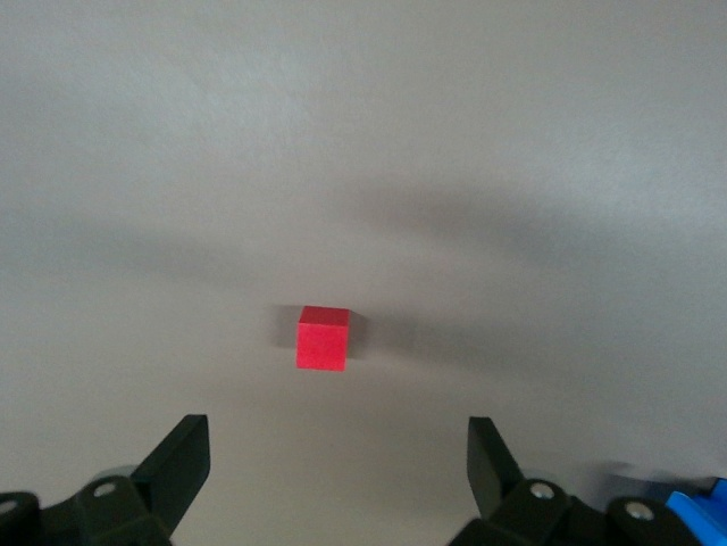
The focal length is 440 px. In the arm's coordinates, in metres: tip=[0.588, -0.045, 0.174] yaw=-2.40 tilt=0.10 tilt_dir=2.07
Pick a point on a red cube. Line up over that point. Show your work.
Red cube: at (323, 339)
Where the gripper would land: (357, 324)
Offset right in the picture ≈ -0.022 m
Offset up in the picture ≈ -0.002 m
Picture right, in the arm's axes = (cos(yaw), sin(yaw)) = (cos(-2.40), sin(-2.40)) = (-0.737, -0.675)
Picture up, in the arm's axes = (-sin(yaw), cos(yaw)) = (0.675, -0.737)
Move = offset right * picture right + offset up * picture up = -0.022 * (-0.737, -0.675) + (-0.002) * (0.675, -0.737) = (0.015, 0.016) m
Target = tip + move = (0.588, -0.045) + (0.015, 0.016) = (0.603, -0.029) m
Length of the move = sqrt(0.015^2 + 0.016^2) = 0.022 m
Lined up to begin with (within 0.02 m)? 0.022 >= 0.02, so no
